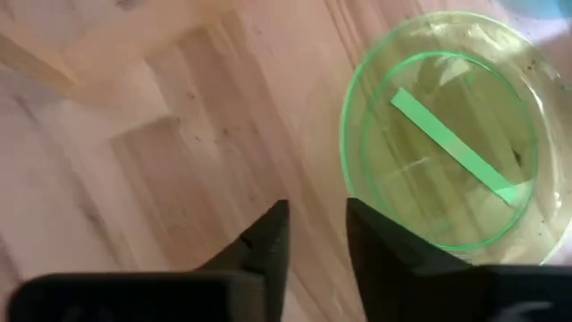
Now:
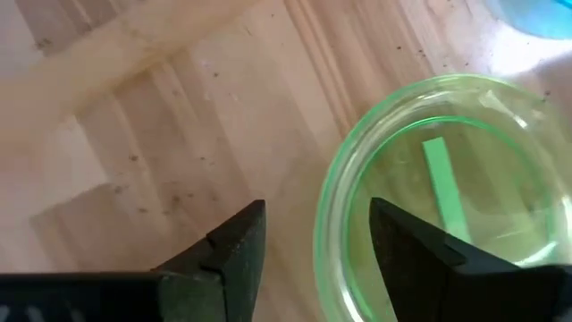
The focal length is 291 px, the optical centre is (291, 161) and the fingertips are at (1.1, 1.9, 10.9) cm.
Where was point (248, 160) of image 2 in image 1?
[280, 92]
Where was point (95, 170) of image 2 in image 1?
[159, 104]
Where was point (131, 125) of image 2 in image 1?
[190, 70]
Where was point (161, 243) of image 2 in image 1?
[213, 166]
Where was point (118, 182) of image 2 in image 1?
[178, 114]
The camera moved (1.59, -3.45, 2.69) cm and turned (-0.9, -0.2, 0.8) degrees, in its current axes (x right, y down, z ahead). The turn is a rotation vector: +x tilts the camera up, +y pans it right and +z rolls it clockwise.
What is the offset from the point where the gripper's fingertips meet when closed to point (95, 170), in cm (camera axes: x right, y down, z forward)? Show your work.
Same point in image 1: (159, 104)
Lens distortion: small
Without the rotation = (159, 104) rotated by (0.9, 0.2, -0.8) degrees = (159, 101)
Shift in y = 101 - 170 = -69 px
Pixels from centre = 101 - 161 = -60 px
Depth = (focal length * move down - pixels from centre * move ahead) / shift = (291 * (-3.45) - (-60) * 2.69) / (-69) = (-1003.95 - (-161.4)) / (-69) = -842.55 / (-69) = 12.2 cm
Right of the camera = (x - centre x) * depth / focal length = (95 - 291) * 12.2 / 291 = -8.2 cm
Down from the camera = (y - centre y) * depth / focal length = (170 - 161) * 12.2 / 291 = 0.4 cm
From the fingertips = (right, down, depth) - fingertips = (-8.2, 0.4, 12.2) - (1.1, 1.9, 10.9) = (-9.3, -1.5, 1.3) cm
Between the fingers? no
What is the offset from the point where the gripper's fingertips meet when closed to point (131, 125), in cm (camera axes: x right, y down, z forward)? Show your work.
Same point in image 1: (190, 70)
Lens distortion: small
Without the rotation = (190, 70) rotated by (0.9, 0.2, -0.8) degrees = (189, 66)
Shift in y = 66 - 125 = -59 px
Pixels from centre = 66 - 161 = -95 px
Depth = (focal length * move down - pixels from centre * move ahead) / shift = (291 * (-3.45) - (-95) * 2.69) / (-59) = (-1003.95 - (-255.55)) / (-59) = -748.4 / (-59) = 12.7 cm
Right of the camera = (x - centre x) * depth / focal length = (131 - 291) * 12.7 / 291 = -7.0 cm
Down from the camera = (y - centre y) * depth / focal length = (125 - 161) * 12.7 / 291 = -1.6 cm
From the fingertips = (right, down, depth) - fingertips = (-7.0, -1.6, 12.7) - (1.1, 1.9, 10.9) = (-8.1, -3.5, 1.8) cm
Between the fingers? no
